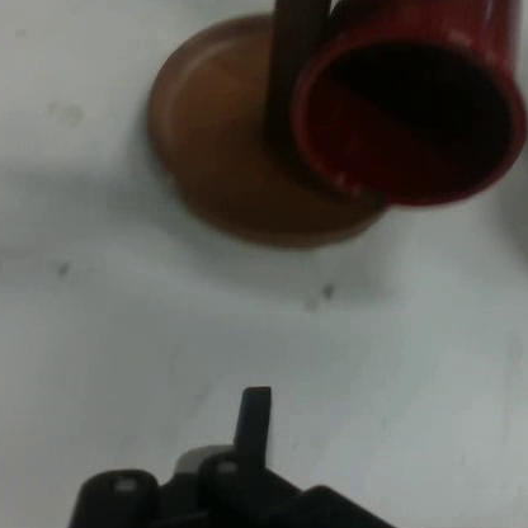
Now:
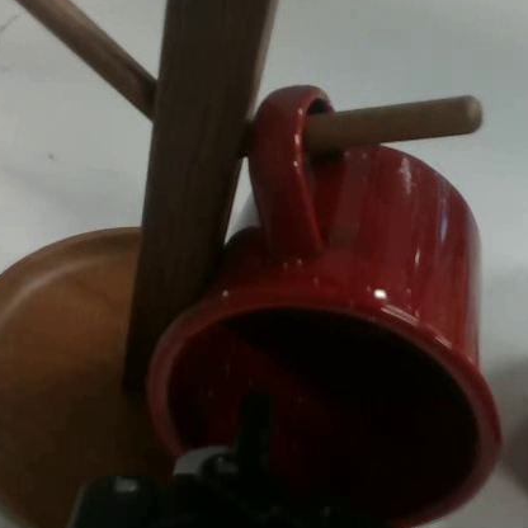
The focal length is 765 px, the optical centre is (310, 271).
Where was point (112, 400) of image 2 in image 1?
[260, 140]
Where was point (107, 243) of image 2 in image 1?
[236, 29]
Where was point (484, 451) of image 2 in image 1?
[520, 130]
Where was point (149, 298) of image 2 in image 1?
[286, 55]
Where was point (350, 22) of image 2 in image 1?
out of view
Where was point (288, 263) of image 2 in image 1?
[383, 12]
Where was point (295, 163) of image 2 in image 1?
out of view
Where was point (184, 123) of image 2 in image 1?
out of view
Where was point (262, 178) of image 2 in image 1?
out of view
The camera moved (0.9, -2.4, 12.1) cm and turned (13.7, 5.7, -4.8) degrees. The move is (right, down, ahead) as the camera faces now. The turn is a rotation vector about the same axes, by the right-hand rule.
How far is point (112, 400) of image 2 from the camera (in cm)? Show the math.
In image 1: (260, 140)
Lens distortion: small
Without the rotation = (260, 140) rotated by (-13.7, -5.7, 4.8) degrees = (187, 317)
Parallax in y = 317 - 400 = -83 px
Pixels from centre = 317 - 271 = 46 px
Depth = (focal length * move down - pixels from centre * move ahead) / parallax = (765 * (-2.4) - 46 * 12.1) / (-83) = (-1836 - 556.6) / (-83) = -2392.6 / (-83) = 28.8 cm
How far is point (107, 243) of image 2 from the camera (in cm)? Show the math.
In image 1: (236, 29)
Lens distortion: small
Without the rotation = (236, 29) rotated by (-13.7, -5.7, 4.8) degrees = (176, 209)
Parallax in x = 176 - 107 = 69 px
Pixels from centre = 176 - 310 = -134 px
Depth = (focal length * move right - pixels from centre * move ahead) / parallax = (765 * 0.9 - (-134) * 12.1) / 69 = (688.5 - (-1621.4)) / 69 = 2309.9 / 69 = 33.5 cm
